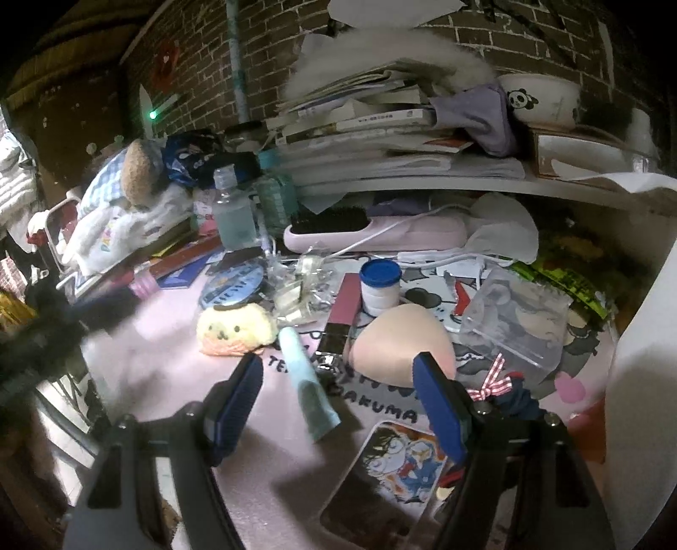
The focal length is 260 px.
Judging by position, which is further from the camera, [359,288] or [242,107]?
[242,107]

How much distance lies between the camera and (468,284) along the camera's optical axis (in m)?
0.209

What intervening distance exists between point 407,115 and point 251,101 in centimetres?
64.2

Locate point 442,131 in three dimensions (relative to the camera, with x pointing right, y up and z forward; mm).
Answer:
(124, 186, 251)

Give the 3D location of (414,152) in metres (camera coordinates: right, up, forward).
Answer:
(0.080, 0.145, 0.242)

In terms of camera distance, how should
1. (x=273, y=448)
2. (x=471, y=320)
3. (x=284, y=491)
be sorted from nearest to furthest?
(x=284, y=491)
(x=273, y=448)
(x=471, y=320)

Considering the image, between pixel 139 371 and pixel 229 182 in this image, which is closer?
pixel 139 371

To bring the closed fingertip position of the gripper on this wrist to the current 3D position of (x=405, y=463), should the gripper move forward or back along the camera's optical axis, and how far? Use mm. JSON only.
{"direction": "back", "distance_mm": 29}

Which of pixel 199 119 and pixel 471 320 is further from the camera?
pixel 199 119

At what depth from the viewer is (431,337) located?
0.494 feet

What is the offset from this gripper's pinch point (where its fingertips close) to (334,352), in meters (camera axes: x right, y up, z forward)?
(-0.004, -0.002, 0.022)

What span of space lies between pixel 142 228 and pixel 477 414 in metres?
0.381

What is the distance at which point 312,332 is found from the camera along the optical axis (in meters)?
0.190

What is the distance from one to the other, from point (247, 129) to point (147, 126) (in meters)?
1.001

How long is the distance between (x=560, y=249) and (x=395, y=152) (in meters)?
0.220

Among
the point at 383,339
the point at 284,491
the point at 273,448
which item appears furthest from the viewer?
the point at 383,339

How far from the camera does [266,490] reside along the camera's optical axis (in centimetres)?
10.0

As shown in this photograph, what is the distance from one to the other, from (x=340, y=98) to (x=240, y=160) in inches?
6.15

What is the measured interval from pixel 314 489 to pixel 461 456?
3.19 inches

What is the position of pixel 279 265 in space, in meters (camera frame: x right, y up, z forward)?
(-0.061, 0.022, 0.263)

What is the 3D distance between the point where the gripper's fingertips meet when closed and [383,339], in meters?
0.038

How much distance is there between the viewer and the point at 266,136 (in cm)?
52.5

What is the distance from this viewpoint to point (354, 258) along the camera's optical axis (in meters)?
0.266

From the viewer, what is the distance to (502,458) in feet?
0.155

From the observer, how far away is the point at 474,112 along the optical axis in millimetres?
214

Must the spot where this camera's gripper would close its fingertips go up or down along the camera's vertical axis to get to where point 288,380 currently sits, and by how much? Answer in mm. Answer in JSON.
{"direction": "down", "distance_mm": 24}

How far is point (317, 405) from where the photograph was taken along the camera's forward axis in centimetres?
12.6
